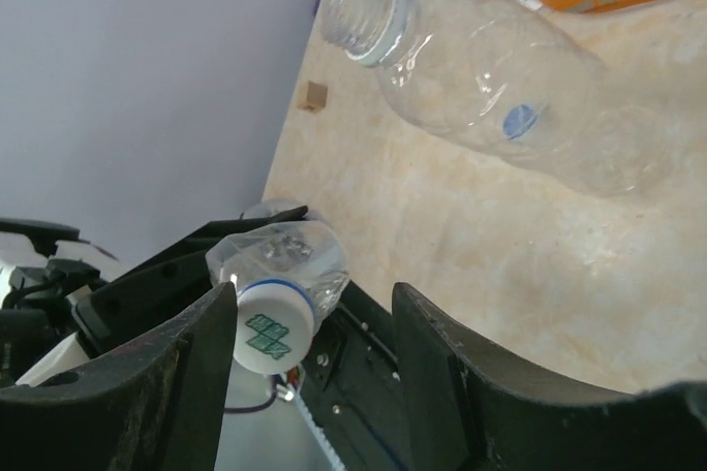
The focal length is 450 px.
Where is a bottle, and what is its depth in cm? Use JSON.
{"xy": [489, 79], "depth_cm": 16.9}
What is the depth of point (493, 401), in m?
0.06
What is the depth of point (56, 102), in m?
0.63
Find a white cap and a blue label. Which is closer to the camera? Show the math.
White cap: at (276, 310), depth ≈ 14.9 cm
Blue label: at (519, 120), depth ≈ 18.2 cm
Comparison: 14.9 < 18.2
Closer: white cap
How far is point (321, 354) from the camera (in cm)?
48.2
